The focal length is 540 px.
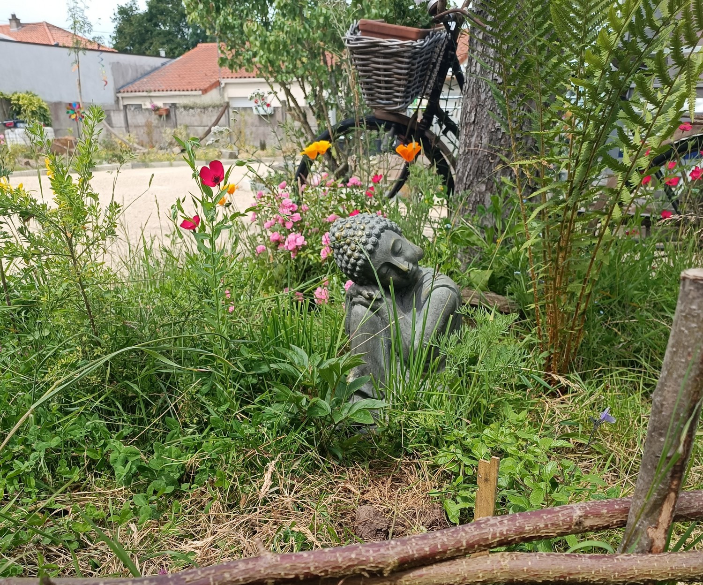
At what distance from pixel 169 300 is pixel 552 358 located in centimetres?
170

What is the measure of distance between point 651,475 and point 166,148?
22.5 metres

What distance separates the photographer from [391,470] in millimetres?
1916

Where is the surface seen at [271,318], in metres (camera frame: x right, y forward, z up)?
(-0.35, 2.33, -0.11)

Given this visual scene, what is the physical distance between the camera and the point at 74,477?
1759 millimetres

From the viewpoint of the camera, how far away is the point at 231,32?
7918 millimetres

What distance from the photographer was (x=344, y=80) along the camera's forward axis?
623cm

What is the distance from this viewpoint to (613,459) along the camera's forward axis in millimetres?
2002

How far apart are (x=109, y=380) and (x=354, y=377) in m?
0.97

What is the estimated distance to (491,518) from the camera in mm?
1147

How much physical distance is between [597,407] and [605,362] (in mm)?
416

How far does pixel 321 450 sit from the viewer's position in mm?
1986

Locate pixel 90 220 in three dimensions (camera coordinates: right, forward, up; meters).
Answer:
(-0.98, 2.02, 0.27)

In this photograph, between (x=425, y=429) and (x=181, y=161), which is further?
(x=181, y=161)

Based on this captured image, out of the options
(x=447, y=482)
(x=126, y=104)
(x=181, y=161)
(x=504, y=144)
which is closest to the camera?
(x=447, y=482)

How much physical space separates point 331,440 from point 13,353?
139cm

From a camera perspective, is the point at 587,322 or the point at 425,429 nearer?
the point at 425,429

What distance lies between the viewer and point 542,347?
2.40 meters

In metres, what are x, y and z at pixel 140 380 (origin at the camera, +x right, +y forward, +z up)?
(-0.79, 2.02, -0.33)

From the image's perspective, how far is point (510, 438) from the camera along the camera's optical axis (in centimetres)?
182

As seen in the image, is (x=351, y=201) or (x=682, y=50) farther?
(x=351, y=201)

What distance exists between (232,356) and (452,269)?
4.70 feet

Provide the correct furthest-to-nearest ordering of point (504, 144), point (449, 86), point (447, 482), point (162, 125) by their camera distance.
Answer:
point (162, 125)
point (449, 86)
point (504, 144)
point (447, 482)
